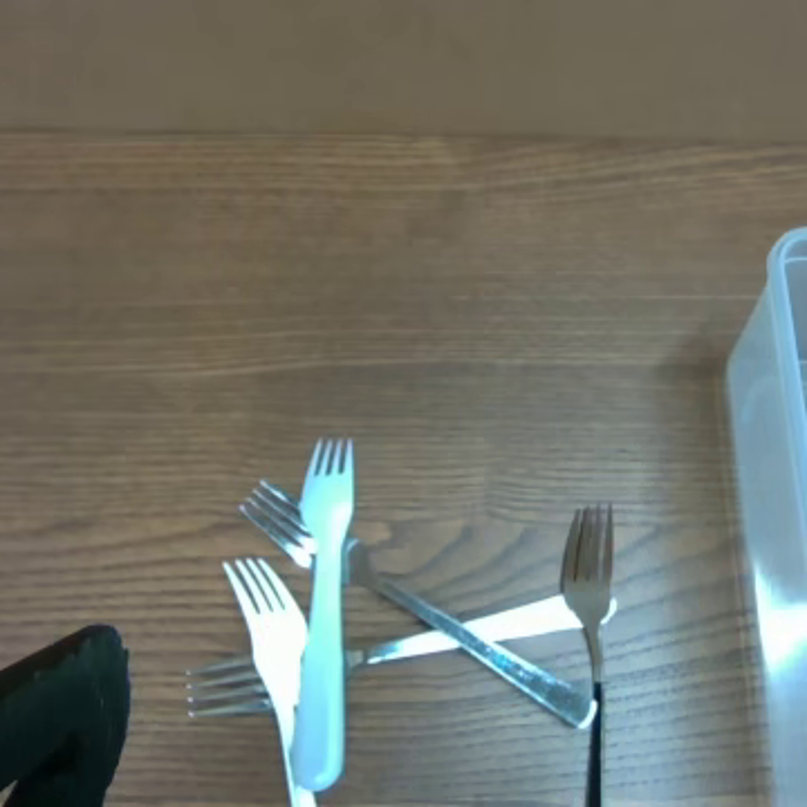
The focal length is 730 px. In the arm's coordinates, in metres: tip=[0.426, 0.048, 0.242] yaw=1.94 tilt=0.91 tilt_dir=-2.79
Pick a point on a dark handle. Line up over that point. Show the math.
Dark handle: at (597, 731)
Where the gripper would land: (468, 728)
Gap right in the picture ≈ 0.057 m
Gap up in the picture ≈ -0.002 m
Picture right, in the arm's axes = (cos(yaw), sin(yaw)) = (cos(1.94), sin(1.94)) = (-0.361, 0.933)
Picture up, in the arm's axes = (-sin(yaw), cos(yaw)) = (-0.933, -0.361)
Move = gap right * picture right + gap up * picture up = 0.057 * (-0.361, 0.933) + (-0.002) * (-0.933, -0.361) = (-0.019, 0.054) m
Goal = tip + move = (0.426, 0.048) + (-0.019, 0.054) = (0.407, 0.102) m
Length of the move = sqrt((-0.019)^2 + 0.054^2) = 0.057 m
Lined up to begin with (within 0.02 m)? 0.057 >= 0.02, so no
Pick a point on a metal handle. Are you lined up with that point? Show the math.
Metal handle: at (557, 696)
Where the gripper would land: (468, 728)
Gap right in the picture ≈ 0.040 m
Gap up in the picture ≈ 0.014 m
Picture right, in the arm's axes = (cos(yaw), sin(yaw)) = (cos(1.94), sin(1.94)) = (-0.361, 0.933)
Picture up, in the arm's axes = (-sin(yaw), cos(yaw)) = (-0.933, -0.361)
Move = gap right * picture right + gap up * picture up = 0.040 * (-0.361, 0.933) + 0.014 * (-0.933, -0.361) = (-0.028, 0.032) m
Goal = tip + move = (0.426, 0.048) + (-0.028, 0.032) = (0.398, 0.080) m
Length of the move = sqrt((-0.028)^2 + 0.032^2) = 0.043 m
Lined up (within 0.02 m)? 0.043 >= 0.02, so no
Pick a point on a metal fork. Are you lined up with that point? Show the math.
Metal fork: at (586, 572)
Where the gripper would land: (468, 728)
Gap right in the picture ≈ 0.056 m
Gap up in the picture ≈ 0.070 m
Picture right, in the arm's axes = (cos(yaw), sin(yaw)) = (cos(1.94), sin(1.94)) = (-0.361, 0.933)
Picture up, in the arm's axes = (-sin(yaw), cos(yaw)) = (-0.933, -0.361)
Move = gap right * picture right + gap up * picture up = 0.056 * (-0.361, 0.933) + 0.070 * (-0.933, -0.361) = (-0.086, 0.027) m
Goal = tip + move = (0.426, 0.048) + (-0.086, 0.027) = (0.340, 0.075) m
Length of the move = sqrt((-0.086)^2 + 0.027^2) = 0.090 m
Lined up (within 0.02 m)? 0.090 >= 0.02, so no
